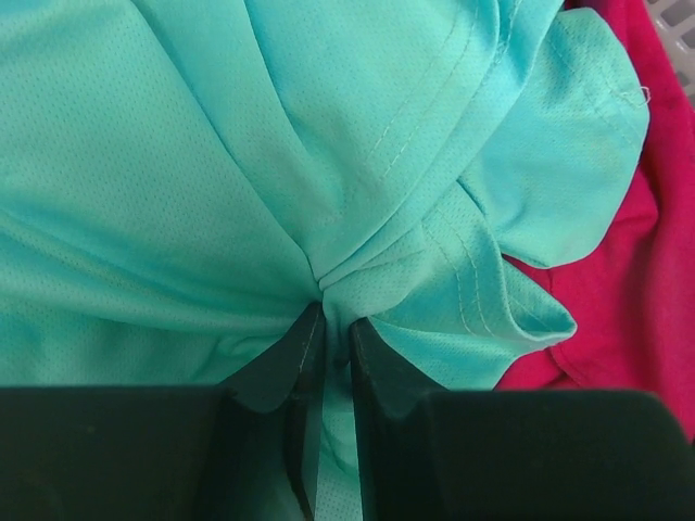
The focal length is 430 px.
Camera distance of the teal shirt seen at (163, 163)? Roughly 107 mm.
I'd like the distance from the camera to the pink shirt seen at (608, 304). I'd estimate 150 mm.
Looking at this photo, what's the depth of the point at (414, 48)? Maybe 106 mm.
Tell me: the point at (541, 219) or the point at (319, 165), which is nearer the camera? Should be the point at (319, 165).
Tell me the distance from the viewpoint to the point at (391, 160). It's 108 mm away.
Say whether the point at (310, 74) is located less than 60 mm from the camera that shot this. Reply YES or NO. NO
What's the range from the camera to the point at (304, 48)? Around 104 mm.
